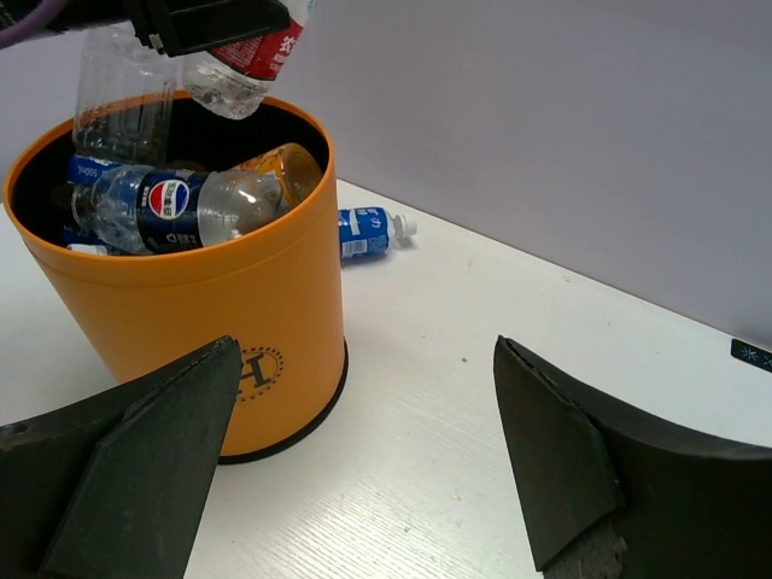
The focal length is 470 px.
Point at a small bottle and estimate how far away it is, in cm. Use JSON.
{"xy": [370, 229], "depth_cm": 61.4}
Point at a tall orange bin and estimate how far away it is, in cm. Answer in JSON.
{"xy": [263, 288], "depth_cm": 31.5}
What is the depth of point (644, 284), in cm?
60.8
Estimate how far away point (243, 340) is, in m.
0.336
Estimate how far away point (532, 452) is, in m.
0.111
